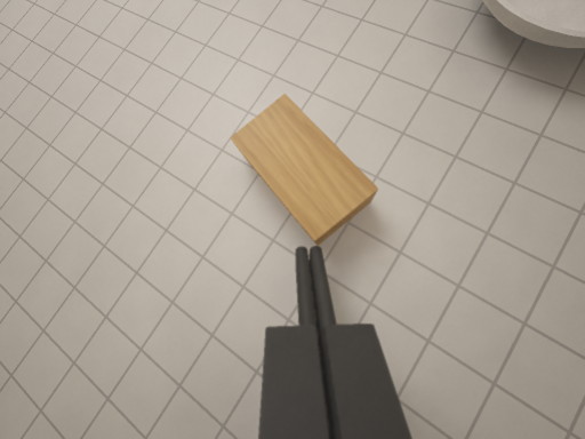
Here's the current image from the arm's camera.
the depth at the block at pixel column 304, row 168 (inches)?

roughly 4.5 inches

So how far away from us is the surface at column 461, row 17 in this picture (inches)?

roughly 5.6 inches

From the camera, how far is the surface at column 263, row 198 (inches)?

roughly 5.5 inches

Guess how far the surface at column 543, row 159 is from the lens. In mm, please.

roughly 120 millimeters

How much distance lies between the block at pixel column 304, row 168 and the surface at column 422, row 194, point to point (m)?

roughly 0.063 meters

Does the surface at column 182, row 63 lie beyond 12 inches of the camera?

no

